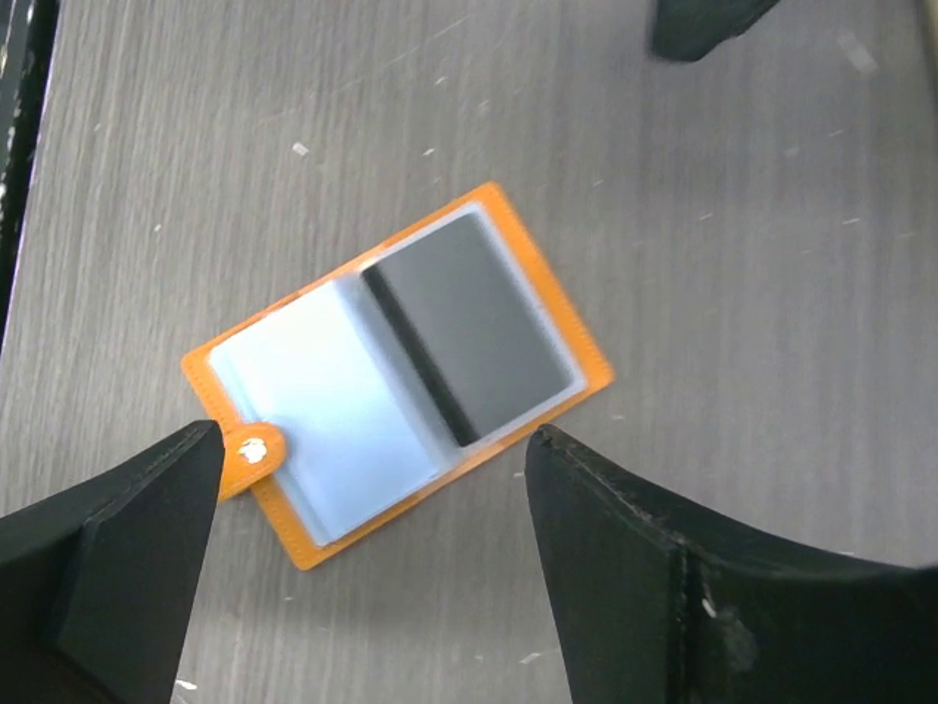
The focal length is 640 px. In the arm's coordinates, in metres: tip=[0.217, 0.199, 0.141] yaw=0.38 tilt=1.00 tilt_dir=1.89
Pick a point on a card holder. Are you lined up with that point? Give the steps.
Card holder: pixel (413, 361)
Going straight down, the gripper lands at: (344, 439)
Gap right in the picture ≈ 0.028 m
Gap up in the picture ≈ 0.032 m
Picture right, in the arm's axes = (cos(yaw), sin(yaw)) = (cos(0.38), sin(0.38)) = (0.929, 0.371)
Picture up, in the arm's axes = (-sin(yaw), cos(yaw)) = (-0.371, 0.929)
Move = gap right * picture right + gap up * picture up = 0.028 * (0.929, 0.371) + 0.032 * (-0.371, 0.929) = (0.014, 0.040) m
Goal = tip + move = (0.217, 0.199) + (0.014, 0.040) = (0.231, 0.239) m
Length of the move = sqrt(0.014^2 + 0.040^2) = 0.042 m
Lined up (within 0.02 m)? 0.042 >= 0.02, so no
